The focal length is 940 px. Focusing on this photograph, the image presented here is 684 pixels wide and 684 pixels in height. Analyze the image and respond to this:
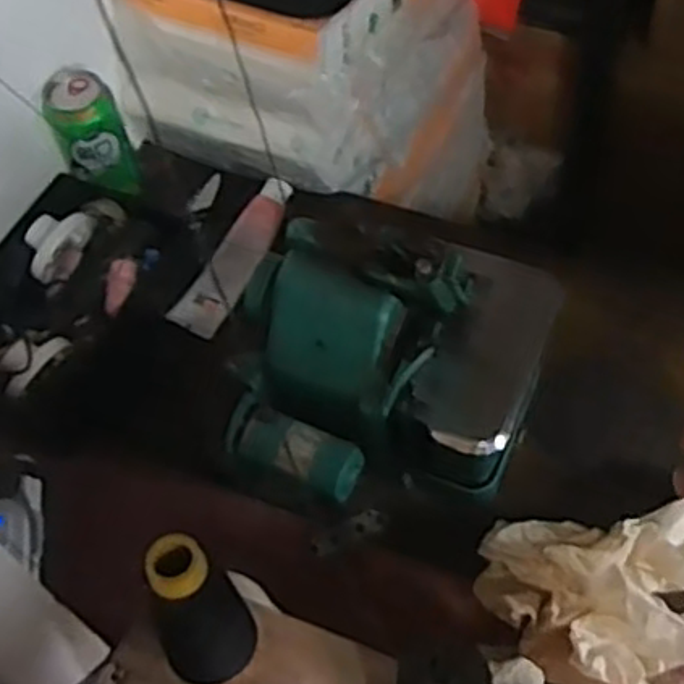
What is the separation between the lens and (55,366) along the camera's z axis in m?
0.831

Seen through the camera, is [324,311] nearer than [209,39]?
Yes

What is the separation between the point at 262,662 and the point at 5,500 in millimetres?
376

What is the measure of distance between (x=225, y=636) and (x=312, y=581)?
27.6cm

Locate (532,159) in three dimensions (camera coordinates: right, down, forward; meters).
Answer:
(0.314, -0.300, 1.538)

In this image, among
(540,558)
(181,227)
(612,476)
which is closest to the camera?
(540,558)

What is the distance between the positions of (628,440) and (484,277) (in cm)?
19.0

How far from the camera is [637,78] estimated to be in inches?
59.75

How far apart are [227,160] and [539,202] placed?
76.2cm

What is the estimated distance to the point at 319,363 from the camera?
743 millimetres

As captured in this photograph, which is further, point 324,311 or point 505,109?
point 505,109

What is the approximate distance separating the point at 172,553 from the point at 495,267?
0.423 m

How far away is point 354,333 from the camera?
2.363 ft

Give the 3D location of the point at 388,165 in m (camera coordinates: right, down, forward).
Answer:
(0.054, -0.204, 1.087)

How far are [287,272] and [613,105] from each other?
1.005 m

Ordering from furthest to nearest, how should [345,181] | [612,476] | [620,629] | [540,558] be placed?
[345,181], [612,476], [540,558], [620,629]

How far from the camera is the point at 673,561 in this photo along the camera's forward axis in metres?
0.710

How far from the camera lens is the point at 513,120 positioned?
148.3 centimetres

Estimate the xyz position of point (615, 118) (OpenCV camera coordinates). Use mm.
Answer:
(456, -372, 1557)

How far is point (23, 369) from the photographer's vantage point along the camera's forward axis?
31.84 inches

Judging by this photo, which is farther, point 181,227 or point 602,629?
point 181,227

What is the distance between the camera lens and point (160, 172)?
1.004m

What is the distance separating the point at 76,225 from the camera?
2.924 feet
